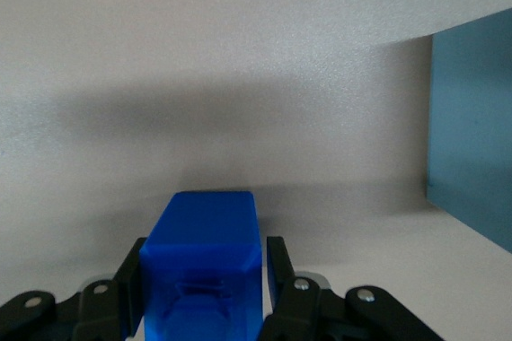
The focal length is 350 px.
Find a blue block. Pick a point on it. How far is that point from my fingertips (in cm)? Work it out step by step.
Where the fingertips would meet: pixel (213, 245), depth: about 15.5 cm
Blue block: pixel (201, 255), depth: about 13.0 cm
Forward = object depth - fingertip depth = 13.0 - 15.5 = -2.5 cm
Right of the fingertips: about -0.3 cm
Down from the fingertips: about -0.5 cm
Total distance = sqrt(forward^2 + right^2 + down^2) = sqrt((-2.5)^2 + (-0.3)^2 + (-0.5)^2) = 2.6 cm
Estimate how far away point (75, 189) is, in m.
0.202
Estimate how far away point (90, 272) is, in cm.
20.7
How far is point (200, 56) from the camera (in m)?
0.190
